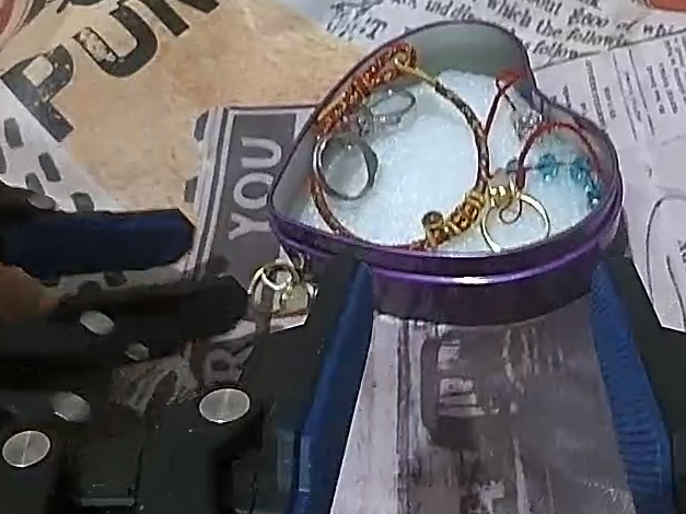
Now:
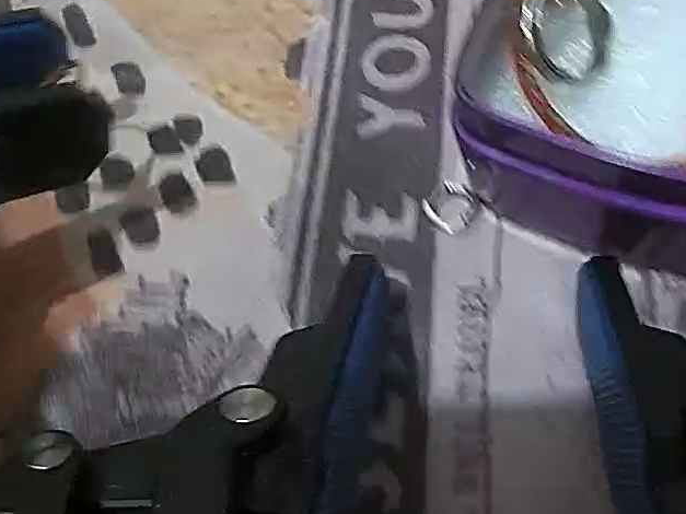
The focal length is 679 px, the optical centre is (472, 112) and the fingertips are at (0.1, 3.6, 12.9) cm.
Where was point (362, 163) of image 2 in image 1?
[230, 256]
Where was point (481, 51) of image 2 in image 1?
[294, 184]
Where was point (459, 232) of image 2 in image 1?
[287, 294]
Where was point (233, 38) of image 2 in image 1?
[150, 178]
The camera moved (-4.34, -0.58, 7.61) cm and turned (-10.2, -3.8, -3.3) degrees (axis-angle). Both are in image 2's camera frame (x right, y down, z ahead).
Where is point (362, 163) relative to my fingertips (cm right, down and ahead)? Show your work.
Same point in image 1: (230, 256)
Lens distortion: too large to triangulate
Depth: about 14.4 cm
Right of the camera = (x - centre x) * depth / focal length = (362 - 472) * 14.4 / 679 = -2.3 cm
Down from the camera = (y - centre y) * depth / focal length = (163 - 112) * 14.4 / 679 = 1.1 cm
From the fingertips = (right, down, depth) - fingertips = (-2.3, 1.1, 14.4) - (0.1, 3.6, 12.9) = (-2.4, -2.5, 1.5) cm
Would the fingertips close on that exact spot? no
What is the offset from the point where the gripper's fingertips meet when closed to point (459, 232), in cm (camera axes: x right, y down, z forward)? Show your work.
Same point in image 1: (287, 294)
Lens distortion: too large to triangulate
Depth: about 13.4 cm
Right of the camera = (x - centre x) * depth / focal length = (459 - 472) * 13.4 / 679 = -0.3 cm
Down from the camera = (y - centre y) * depth / focal length = (232 - 112) * 13.4 / 679 = 2.4 cm
From the fingertips = (right, down, depth) - fingertips = (-0.3, 2.4, 13.4) - (0.1, 3.6, 12.9) = (-0.4, -1.2, 0.5) cm
Would the fingertips close on that exact spot? maybe
